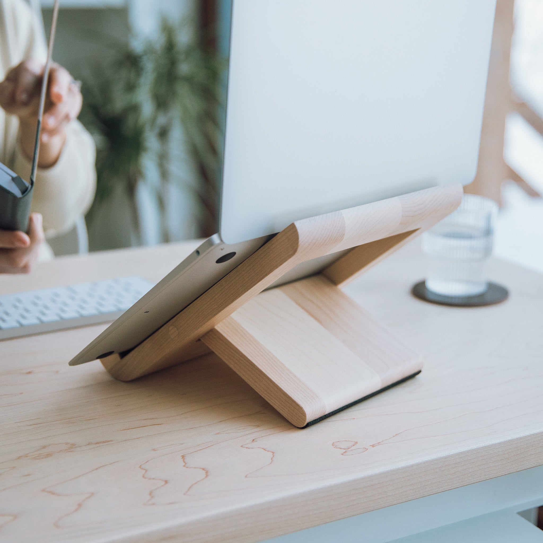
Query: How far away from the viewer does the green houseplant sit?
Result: 237.1 cm
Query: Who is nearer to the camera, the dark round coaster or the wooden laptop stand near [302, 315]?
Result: the wooden laptop stand
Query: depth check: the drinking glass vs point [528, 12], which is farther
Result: point [528, 12]
